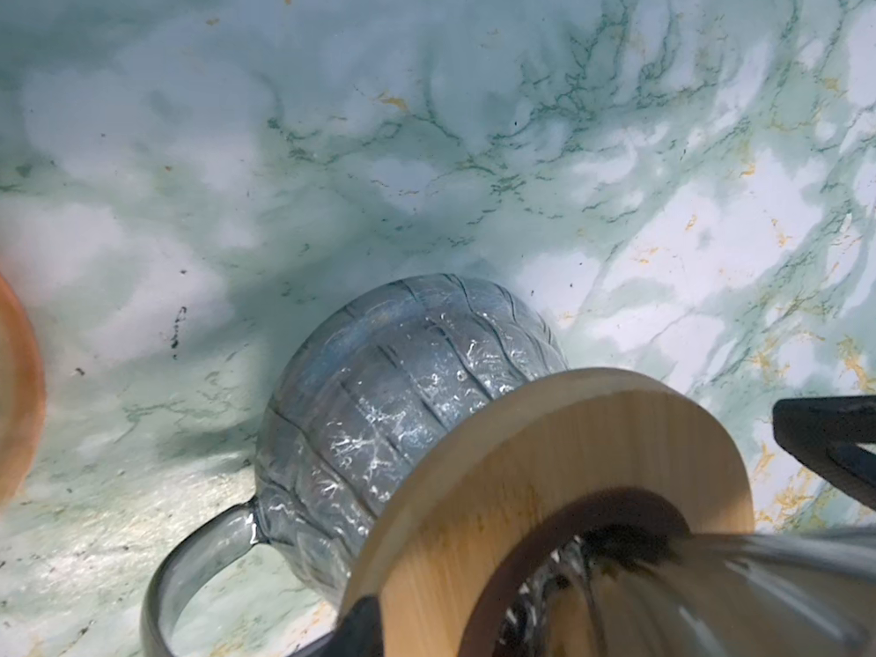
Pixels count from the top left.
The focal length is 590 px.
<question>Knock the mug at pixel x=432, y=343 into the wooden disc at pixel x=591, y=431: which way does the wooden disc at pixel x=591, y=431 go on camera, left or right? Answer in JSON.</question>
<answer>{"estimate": "right"}</answer>
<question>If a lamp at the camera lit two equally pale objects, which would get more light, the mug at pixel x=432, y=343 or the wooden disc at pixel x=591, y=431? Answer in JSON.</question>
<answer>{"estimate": "the wooden disc"}</answer>
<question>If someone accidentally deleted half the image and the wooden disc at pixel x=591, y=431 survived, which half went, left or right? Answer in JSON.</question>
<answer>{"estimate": "left"}</answer>
